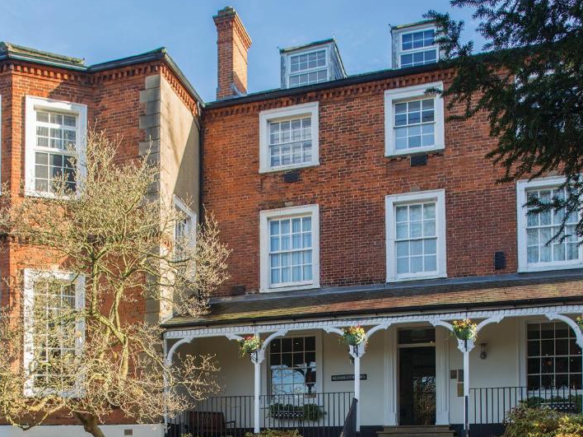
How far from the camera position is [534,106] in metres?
9.66

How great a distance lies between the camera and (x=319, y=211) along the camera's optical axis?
21229 mm

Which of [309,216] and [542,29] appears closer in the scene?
[542,29]

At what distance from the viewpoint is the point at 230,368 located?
20.9 meters

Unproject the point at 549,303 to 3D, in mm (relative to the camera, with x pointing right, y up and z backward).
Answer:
(4698, -1546, -17023)

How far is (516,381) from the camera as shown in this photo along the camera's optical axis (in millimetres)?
18983

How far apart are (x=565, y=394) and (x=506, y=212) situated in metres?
3.91

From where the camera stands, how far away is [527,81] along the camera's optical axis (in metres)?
9.51

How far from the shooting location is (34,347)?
16.7m

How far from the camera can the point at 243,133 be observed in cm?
2222

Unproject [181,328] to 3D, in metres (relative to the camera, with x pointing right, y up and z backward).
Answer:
(-2.30, -2.31, -19.33)

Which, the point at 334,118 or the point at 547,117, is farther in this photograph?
the point at 334,118

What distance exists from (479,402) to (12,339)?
9.25m

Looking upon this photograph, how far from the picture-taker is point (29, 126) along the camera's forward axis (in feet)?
63.9

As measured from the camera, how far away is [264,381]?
2075 cm

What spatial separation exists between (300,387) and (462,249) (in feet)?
15.2

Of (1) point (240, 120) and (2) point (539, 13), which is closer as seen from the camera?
(2) point (539, 13)

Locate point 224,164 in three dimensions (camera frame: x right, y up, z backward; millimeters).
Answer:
(-1607, 1299, -22248)

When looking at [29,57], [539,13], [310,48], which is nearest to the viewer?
[539,13]

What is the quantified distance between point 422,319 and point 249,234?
17.6 feet

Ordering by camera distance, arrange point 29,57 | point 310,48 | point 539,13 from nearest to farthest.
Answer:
1. point 539,13
2. point 29,57
3. point 310,48

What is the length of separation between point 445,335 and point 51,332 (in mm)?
8253

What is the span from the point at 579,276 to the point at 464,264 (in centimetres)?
240
